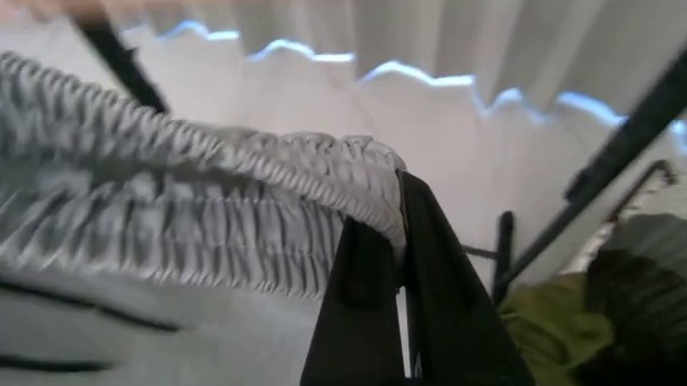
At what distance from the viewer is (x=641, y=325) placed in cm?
90.0

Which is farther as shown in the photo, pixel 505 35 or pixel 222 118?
pixel 222 118

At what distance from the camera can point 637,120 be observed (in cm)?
43.0

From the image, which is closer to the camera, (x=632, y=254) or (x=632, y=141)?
(x=632, y=141)

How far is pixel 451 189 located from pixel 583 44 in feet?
1.618

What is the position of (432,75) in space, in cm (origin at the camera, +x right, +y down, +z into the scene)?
(28.9, -37.9, 129.3)

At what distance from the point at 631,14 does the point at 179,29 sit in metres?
1.438

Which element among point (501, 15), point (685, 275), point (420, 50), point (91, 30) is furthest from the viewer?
point (420, 50)

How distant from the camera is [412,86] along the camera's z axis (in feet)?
4.297

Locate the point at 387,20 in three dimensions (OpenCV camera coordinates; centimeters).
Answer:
(13.0, -50.4, 117.4)

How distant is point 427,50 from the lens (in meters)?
1.224

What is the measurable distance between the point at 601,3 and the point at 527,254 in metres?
0.609

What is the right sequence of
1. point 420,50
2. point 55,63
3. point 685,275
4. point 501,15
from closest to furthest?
point 685,275
point 501,15
point 420,50
point 55,63

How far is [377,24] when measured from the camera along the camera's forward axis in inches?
46.94

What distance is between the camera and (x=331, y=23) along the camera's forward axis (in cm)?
126.2

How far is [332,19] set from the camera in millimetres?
1245

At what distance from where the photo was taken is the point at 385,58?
130.1 cm

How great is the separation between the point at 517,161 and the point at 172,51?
1.243 metres

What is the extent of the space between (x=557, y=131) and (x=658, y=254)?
0.492 m

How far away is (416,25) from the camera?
1.155 metres

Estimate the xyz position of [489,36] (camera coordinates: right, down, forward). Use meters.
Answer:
(0.400, -0.429, 1.093)

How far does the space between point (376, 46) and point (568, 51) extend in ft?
1.784

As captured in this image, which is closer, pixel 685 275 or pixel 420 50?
pixel 685 275
